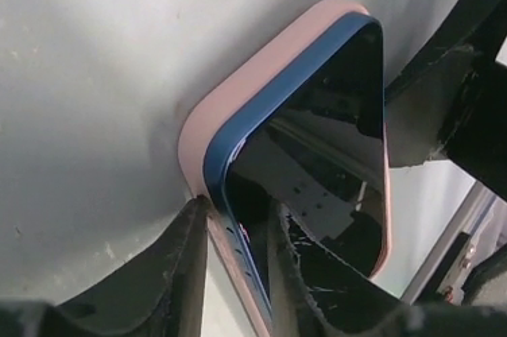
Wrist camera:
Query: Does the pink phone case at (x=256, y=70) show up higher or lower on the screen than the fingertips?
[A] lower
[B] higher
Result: B
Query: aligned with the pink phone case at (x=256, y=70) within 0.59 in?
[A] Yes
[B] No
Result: B
